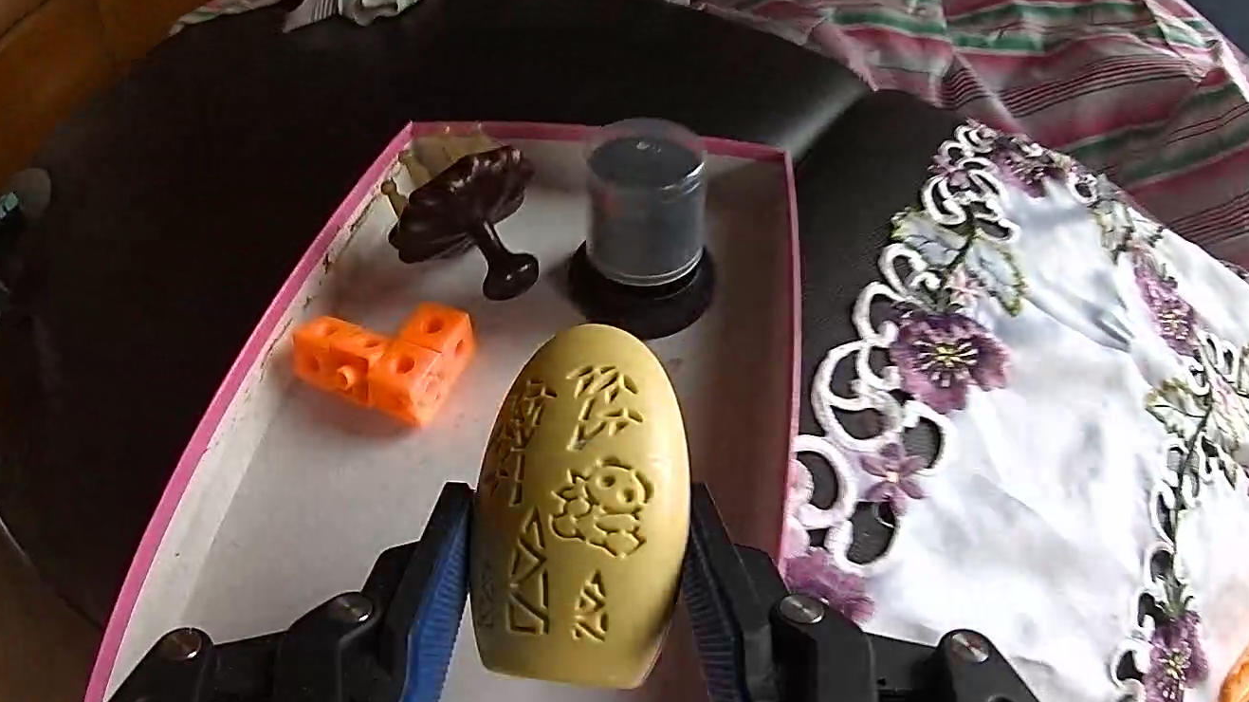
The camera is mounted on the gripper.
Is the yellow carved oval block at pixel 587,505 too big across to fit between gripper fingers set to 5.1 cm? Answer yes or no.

no

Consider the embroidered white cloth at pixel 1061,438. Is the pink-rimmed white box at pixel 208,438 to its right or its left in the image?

left

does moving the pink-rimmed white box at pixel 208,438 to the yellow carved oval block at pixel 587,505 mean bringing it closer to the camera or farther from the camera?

closer

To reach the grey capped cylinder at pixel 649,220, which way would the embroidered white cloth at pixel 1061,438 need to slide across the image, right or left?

left

